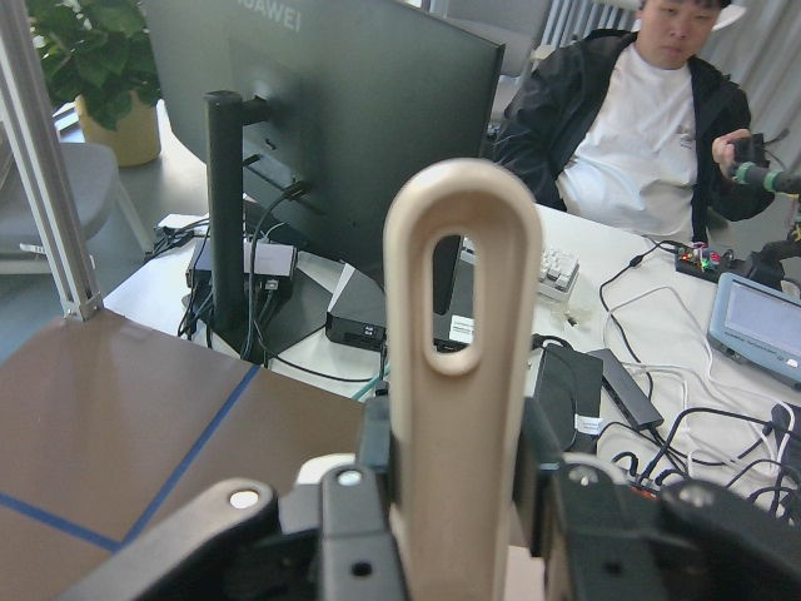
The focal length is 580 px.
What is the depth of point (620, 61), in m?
1.406
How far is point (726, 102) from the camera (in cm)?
132.3
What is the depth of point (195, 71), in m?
0.743
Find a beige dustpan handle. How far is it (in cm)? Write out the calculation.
Location: (457, 401)
Edge pixels: (391, 380), (523, 380)
Apparent size = 523 - 391 = 132 px
Actual size ≈ 3.1 cm
Depth = focal length · actual size / apparent size = 580 · 3.1 / 132 = 13.6 cm
